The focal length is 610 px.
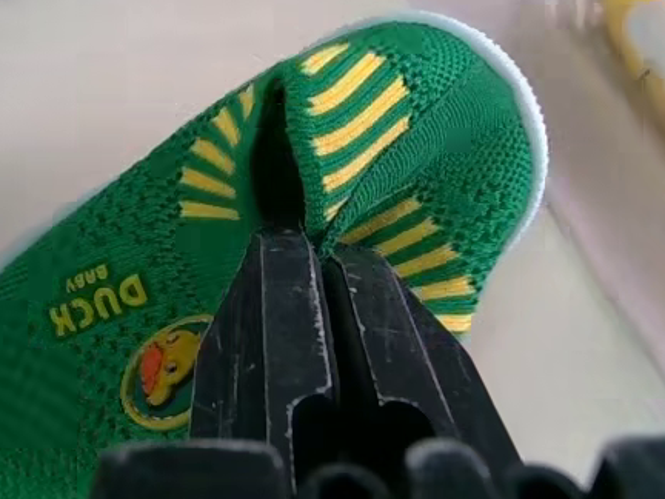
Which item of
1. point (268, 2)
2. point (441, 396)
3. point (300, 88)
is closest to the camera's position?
point (441, 396)

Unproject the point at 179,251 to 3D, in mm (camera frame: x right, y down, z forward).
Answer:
(-30, 0, 117)

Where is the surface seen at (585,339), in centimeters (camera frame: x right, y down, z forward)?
(8.1, 2.9, 20.5)

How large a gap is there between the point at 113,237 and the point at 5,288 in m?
0.029

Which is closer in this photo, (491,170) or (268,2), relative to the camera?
(491,170)

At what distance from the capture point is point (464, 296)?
12.3 centimetres

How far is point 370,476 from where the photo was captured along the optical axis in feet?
0.201

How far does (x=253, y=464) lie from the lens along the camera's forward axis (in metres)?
0.057

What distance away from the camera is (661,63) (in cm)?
21.0

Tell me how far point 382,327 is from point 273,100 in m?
0.051

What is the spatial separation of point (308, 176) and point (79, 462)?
77 mm

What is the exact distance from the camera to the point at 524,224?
0.410ft

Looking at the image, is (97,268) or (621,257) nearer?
(97,268)

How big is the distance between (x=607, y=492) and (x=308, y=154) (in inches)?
2.56

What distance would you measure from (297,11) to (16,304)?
14.2 cm

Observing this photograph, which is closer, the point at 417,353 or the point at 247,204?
the point at 417,353

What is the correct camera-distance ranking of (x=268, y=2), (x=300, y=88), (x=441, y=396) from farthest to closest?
(x=268, y=2) → (x=300, y=88) → (x=441, y=396)

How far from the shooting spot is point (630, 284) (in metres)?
0.218

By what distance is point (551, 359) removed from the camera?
0.198 meters

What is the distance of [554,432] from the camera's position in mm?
190

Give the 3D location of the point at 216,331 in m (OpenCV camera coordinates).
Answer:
(-0.015, 0.010, 0.075)

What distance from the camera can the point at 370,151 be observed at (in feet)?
0.349

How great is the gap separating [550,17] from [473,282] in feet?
0.555
